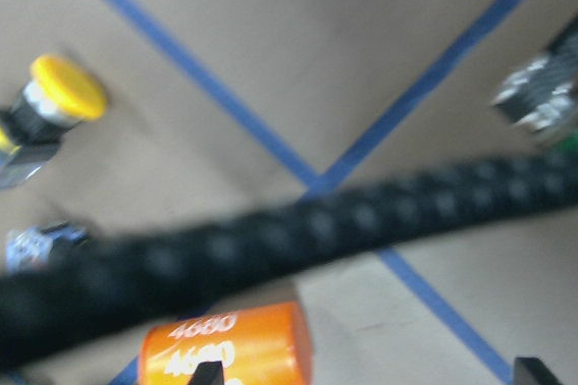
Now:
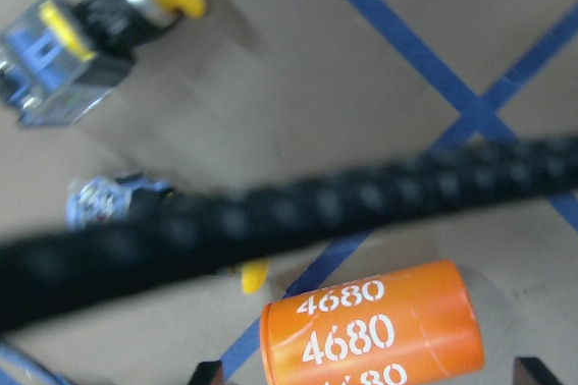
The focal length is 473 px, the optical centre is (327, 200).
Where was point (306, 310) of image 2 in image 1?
[175, 334]
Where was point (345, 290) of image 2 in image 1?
[208, 321]
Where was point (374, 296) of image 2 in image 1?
[226, 327]
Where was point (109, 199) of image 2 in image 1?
[36, 244]
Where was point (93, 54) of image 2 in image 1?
[19, 146]
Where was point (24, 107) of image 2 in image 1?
out of view
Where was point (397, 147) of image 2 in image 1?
[259, 210]
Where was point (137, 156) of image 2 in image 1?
[65, 210]
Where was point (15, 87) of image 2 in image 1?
out of view
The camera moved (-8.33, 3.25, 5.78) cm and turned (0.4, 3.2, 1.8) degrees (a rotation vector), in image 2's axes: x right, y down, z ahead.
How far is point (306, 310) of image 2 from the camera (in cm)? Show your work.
Same point in image 1: (175, 334)
Lens distortion: small
Without the rotation = (175, 334) rotated by (-0.4, -3.2, -1.8) degrees = (149, 345)
Parallax in x = 149 - 306 = -157 px
Pixels from centre = 149 - 327 = -178 px
Depth = (focal length * move right - pixels from centre * move ahead) / parallax = (473 * (-8.33) - (-178) * 5.78) / (-157) = (-3940.09 - (-1028.84)) / (-157) = -2911.25 / (-157) = 18.5 cm
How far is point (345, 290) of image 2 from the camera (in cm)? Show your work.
Same point in image 1: (208, 321)
Lens distortion: small
Without the rotation = (208, 321) rotated by (-0.4, -3.2, -1.8) degrees = (183, 331)
Parallax in x = 183 - 345 = -162 px
Pixels from centre = 183 - 327 = -144 px
Depth = (focal length * move right - pixels from centre * move ahead) / parallax = (473 * (-8.33) - (-144) * 5.78) / (-162) = (-3940.09 - (-832.32)) / (-162) = -3107.77 / (-162) = 19.2 cm
